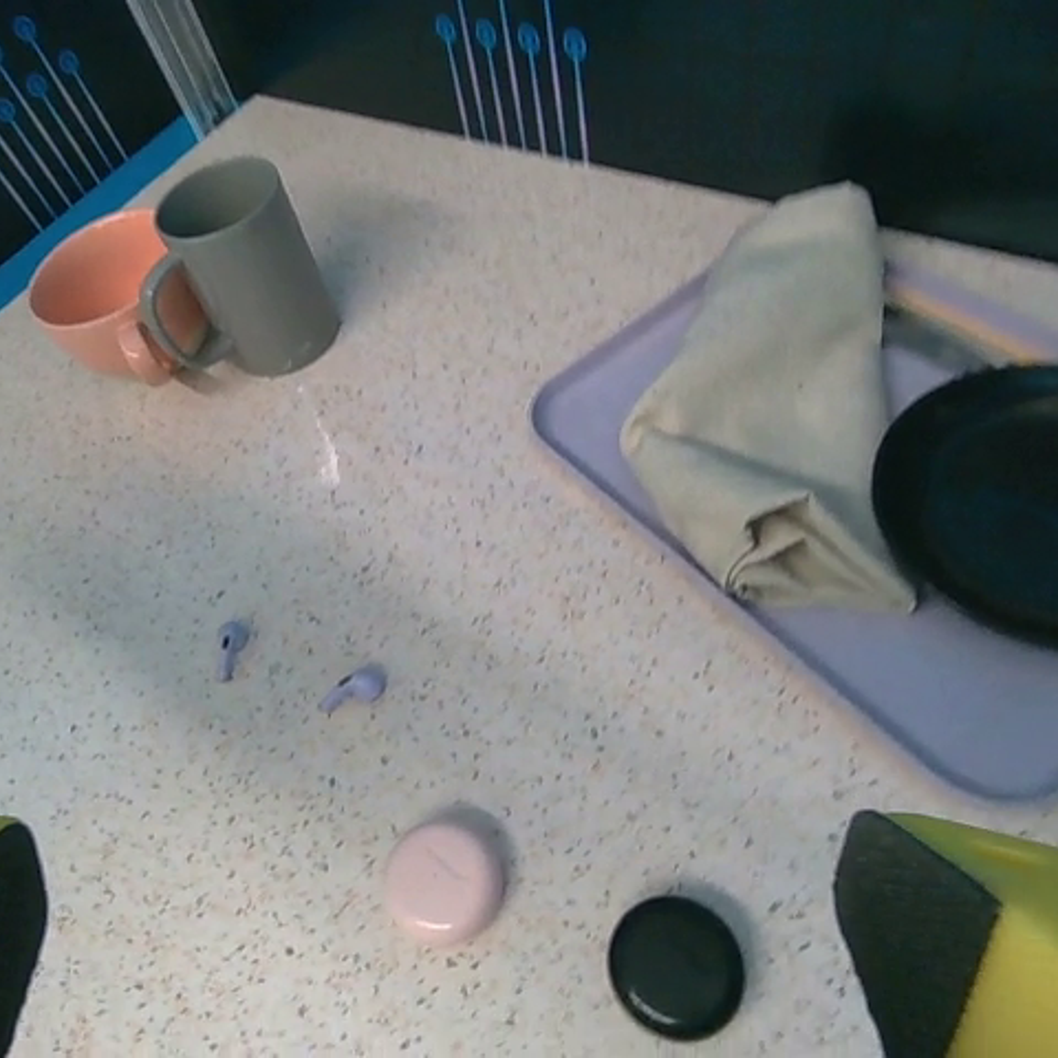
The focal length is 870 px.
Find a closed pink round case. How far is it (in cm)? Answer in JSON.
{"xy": [441, 878], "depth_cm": 34.8}
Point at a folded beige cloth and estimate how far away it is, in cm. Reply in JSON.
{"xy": [787, 419], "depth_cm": 43.0}
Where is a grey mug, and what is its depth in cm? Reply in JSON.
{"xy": [247, 265], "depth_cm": 50.5}
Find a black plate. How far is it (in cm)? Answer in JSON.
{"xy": [1019, 497], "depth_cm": 38.0}
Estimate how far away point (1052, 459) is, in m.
0.383
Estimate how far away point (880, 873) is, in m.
0.085
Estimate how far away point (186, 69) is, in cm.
81.7
